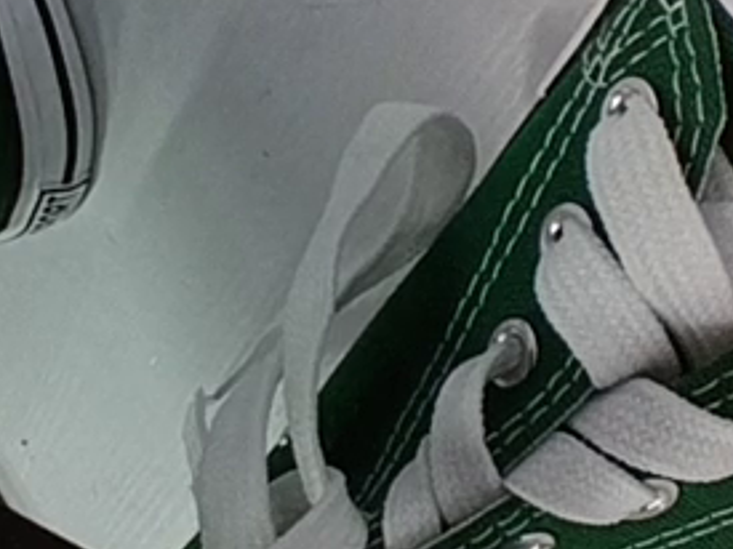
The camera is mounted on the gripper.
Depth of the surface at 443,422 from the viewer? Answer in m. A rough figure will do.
0.12 m from the camera.
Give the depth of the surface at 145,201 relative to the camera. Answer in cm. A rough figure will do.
23 cm or so.
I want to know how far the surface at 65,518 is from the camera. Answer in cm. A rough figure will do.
Somewhere near 28 cm.
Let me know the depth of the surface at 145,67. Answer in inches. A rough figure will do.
9 in.
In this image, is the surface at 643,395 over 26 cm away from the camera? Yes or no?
No
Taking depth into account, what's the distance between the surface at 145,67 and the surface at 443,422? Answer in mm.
Roughly 142 mm.
